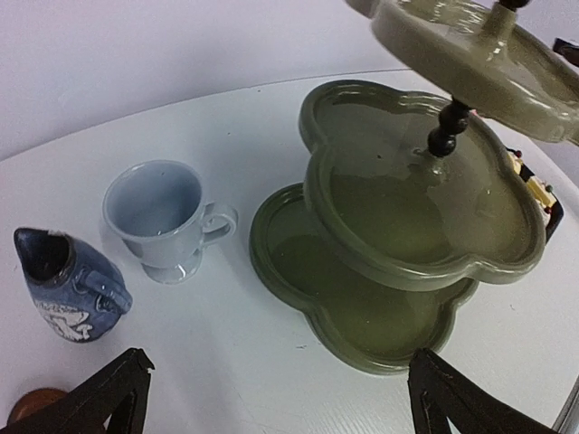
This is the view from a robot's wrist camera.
[request] Work out how far the surface at [252, 242] is from the camera's viewpoint. In inches, please. Reply in plain English.
[reply] Seen from the camera, the surface at [252, 242] lies at a depth of 12.4 inches.
[request] Am I right that the surface at [66, 53] is closer to the camera than the surface at [86, 315], or not?
[reply] No
[request] 8 inches — is the surface at [153, 84] closer than that to the camera?
[reply] No
[request] What distance is the surface at [375, 200] from the camera at in inches? Reply in plain English.
[reply] The camera sees the surface at [375, 200] at a depth of 8.2 inches.
